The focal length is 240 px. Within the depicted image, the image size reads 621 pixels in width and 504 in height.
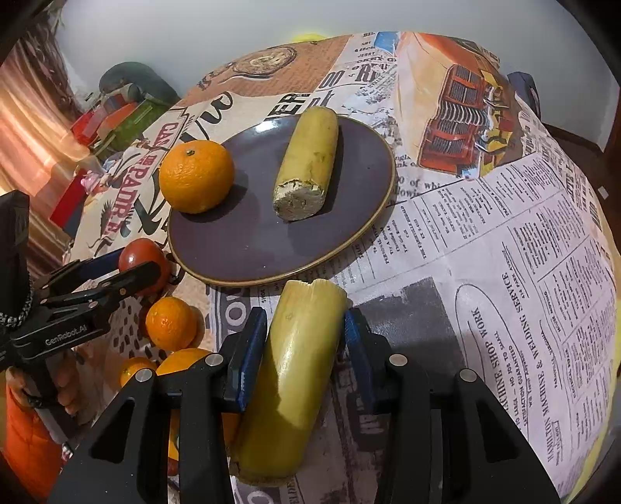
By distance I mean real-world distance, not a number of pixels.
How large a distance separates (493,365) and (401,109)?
0.24 meters

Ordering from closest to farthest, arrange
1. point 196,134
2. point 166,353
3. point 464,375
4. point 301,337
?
1. point 464,375
2. point 301,337
3. point 166,353
4. point 196,134

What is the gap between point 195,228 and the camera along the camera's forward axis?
18.7 centimetres

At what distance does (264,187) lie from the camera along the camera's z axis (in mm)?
195

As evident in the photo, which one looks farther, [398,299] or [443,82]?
[443,82]

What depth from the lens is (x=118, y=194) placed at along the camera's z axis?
27.2cm

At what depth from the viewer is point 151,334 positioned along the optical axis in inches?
5.17

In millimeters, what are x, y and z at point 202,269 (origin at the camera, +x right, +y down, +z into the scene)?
(-68, 8, 152)

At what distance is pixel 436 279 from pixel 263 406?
0.369 ft

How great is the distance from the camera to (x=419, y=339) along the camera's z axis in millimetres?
111

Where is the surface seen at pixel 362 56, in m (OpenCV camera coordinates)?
(0.098, -0.333, 0.286)

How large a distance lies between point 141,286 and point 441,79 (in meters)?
0.39

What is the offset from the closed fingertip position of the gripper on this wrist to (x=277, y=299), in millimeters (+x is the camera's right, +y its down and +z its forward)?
(-17, -11, 14)

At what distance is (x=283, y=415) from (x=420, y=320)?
0.279 feet

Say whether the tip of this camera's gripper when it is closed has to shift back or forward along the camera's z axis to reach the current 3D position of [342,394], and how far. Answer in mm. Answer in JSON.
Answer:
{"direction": "back", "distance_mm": 21}

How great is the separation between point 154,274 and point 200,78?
4.797ft

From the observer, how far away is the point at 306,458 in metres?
0.09

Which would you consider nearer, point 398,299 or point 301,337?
point 301,337

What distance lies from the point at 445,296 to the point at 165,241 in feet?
0.78

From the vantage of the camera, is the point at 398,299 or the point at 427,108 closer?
the point at 398,299

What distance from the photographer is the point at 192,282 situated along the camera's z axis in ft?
0.57

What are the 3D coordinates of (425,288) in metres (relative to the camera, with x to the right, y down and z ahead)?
(0.069, 0.018, 0.123)

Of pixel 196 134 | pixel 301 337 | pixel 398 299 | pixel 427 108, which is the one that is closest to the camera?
pixel 301 337

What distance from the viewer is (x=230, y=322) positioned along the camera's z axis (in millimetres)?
145

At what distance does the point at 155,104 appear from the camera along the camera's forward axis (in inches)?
42.29

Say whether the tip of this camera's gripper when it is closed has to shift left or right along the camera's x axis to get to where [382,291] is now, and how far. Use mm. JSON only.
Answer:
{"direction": "right", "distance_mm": 44}

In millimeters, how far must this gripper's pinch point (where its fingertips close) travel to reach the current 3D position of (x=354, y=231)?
58
